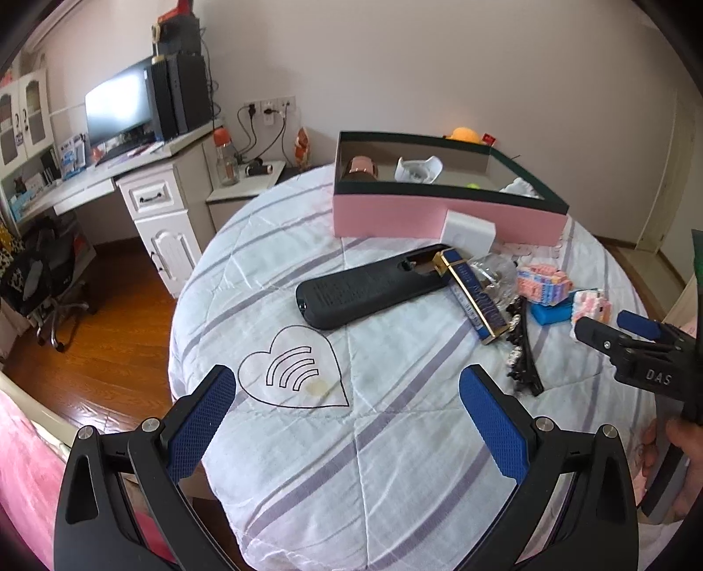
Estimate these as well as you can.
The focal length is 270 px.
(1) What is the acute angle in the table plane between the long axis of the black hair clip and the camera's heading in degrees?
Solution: 9°
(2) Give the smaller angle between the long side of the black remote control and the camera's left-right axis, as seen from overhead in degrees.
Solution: 24°
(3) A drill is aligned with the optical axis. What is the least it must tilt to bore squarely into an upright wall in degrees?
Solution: 44°
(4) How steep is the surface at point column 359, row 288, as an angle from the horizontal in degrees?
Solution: 3°
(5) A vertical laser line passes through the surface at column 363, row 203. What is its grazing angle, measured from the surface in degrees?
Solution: 4°
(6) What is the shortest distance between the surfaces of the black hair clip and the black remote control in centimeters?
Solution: 5.4cm
